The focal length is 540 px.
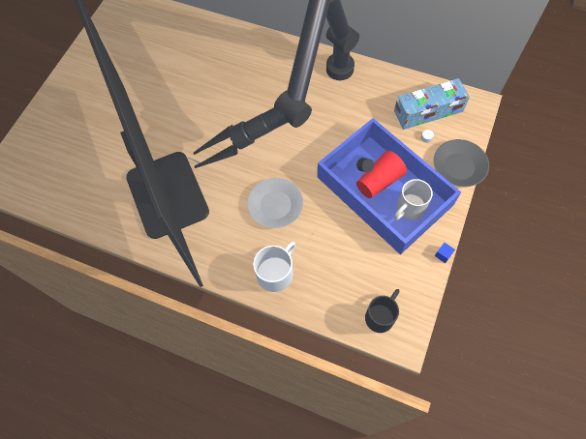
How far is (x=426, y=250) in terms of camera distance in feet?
4.39

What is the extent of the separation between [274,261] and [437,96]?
2.044ft

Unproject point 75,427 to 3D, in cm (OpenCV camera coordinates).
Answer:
(-82.1, 78.6, 202.7)

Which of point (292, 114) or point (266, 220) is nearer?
point (292, 114)

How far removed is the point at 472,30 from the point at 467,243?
1.03 metres

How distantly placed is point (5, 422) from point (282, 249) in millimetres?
1490

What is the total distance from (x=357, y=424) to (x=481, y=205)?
3.679ft

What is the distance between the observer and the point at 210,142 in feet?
4.43

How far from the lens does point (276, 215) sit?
4.539 feet

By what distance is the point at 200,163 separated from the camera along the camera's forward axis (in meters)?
1.34

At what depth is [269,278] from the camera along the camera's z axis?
1.31m

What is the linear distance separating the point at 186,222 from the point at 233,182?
0.549 ft

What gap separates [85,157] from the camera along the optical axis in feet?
4.83

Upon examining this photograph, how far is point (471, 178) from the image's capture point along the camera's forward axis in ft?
4.63

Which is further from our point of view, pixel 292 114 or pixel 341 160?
pixel 341 160

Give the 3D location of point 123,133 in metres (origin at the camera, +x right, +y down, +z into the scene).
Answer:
(-0.369, -0.187, 1.168)

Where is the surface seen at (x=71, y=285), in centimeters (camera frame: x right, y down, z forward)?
(-59.5, 17.8, 144.1)

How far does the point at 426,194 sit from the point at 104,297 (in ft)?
2.83

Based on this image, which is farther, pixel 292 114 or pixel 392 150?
pixel 392 150

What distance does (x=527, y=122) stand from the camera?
2.53 meters

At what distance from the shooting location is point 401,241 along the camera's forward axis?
1.27m
